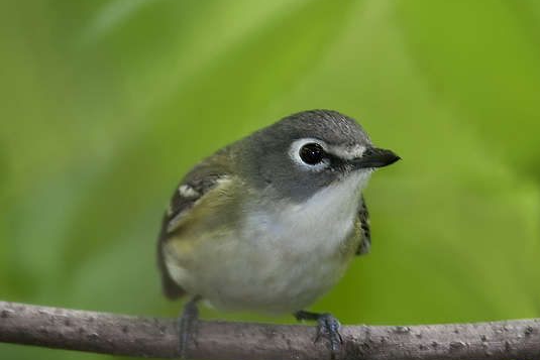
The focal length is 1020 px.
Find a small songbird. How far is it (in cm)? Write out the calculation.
Position in the image: (271, 221)
Opposite edges: (178, 326), (365, 134)
Span in pixels = √((365 − 178)² + (326 − 134)²) = 268 px
True span ≈ 5.7 cm
Depth = focal length × true span / span in pixels = 1020 × 5.7 / 268 = 21.7 cm
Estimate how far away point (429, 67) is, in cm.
24.7
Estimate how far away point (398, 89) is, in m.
0.257
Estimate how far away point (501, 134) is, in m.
0.253
